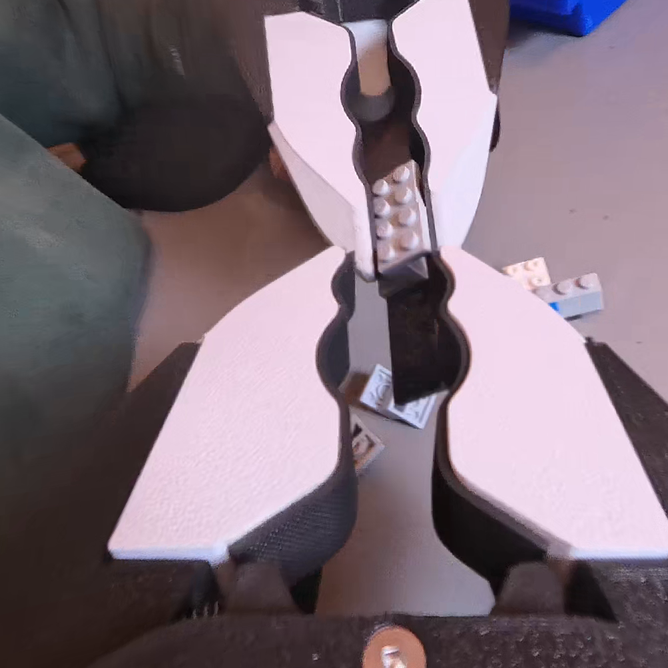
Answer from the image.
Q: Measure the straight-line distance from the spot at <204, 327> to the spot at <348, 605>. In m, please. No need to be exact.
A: Best guess: 0.16 m.
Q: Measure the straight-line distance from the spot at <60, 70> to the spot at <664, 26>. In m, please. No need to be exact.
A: Best guess: 0.36 m.
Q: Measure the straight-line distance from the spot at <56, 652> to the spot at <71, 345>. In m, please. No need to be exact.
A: Best guess: 0.23 m.
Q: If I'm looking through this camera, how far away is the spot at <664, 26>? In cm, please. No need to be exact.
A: That's 25 cm.
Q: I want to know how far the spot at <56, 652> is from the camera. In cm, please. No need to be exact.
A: Close to 6 cm.
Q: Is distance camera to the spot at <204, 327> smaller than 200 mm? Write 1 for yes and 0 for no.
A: 0
